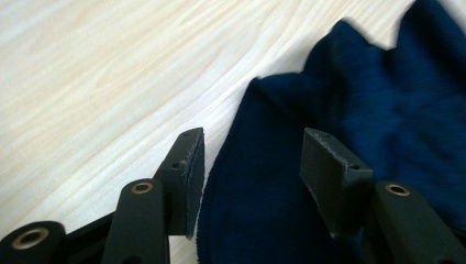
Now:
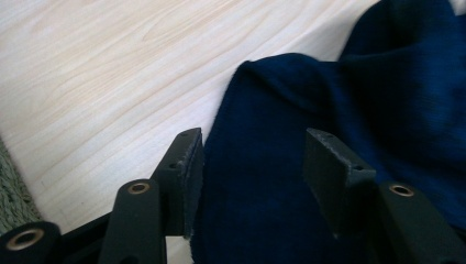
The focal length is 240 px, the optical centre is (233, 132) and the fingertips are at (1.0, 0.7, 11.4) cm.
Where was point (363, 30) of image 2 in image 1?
[313, 65]
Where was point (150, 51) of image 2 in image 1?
[105, 96]
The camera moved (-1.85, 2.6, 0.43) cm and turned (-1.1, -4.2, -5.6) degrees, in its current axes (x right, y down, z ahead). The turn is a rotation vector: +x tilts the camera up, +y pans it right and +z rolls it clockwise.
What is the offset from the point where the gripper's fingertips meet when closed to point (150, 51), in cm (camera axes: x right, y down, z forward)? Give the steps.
In image 1: (105, 96)
Lens distortion: small
Corrected for the turn = (105, 96) rotated by (1.1, 4.2, 5.6) degrees = (131, 81)
Disparity in y = 81 − 51 = 30 px
Pixels from centre = 81 − 132 = -51 px
Depth = (focal length × move down − pixels from centre × move ahead) ÷ disparity = (240 × 2.6 − (-51) × 0.43) ÷ 30 = (624 − (-21.93)) ÷ 30 = 645.93 ÷ 30 = 21.5 cm
Right of the camera = (x − centre x) × depth ÷ focal length = (150 − 233) × 21.5 ÷ 240 = -7.4 cm
Down from the camera = (y − centre y) × depth ÷ focal length = (51 − 132) × 21.5 ÷ 240 = -7.3 cm
Offset = (right, down, depth) − fingertips = (-7.4, -7.3, 21.5) − (1.0, 0.7, 11.4) = (-8.4, -8.0, 10.1) cm
Would the fingertips close on that exact spot? no
